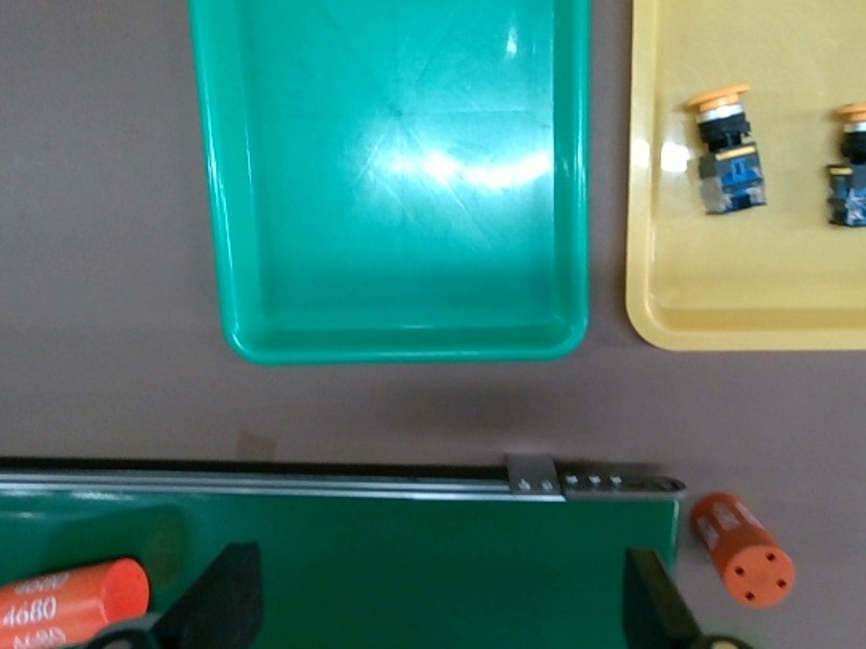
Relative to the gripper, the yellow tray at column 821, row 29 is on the right.
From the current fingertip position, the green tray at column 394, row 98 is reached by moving five centimetres left, nineteen centimetres up and twenty-eight centimetres forward.
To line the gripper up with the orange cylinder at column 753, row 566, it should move eighteen centimetres right and eleven centimetres down.
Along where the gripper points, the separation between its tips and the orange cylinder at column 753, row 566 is twenty-two centimetres.
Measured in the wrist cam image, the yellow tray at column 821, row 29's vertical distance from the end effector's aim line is twenty-three centimetres up.
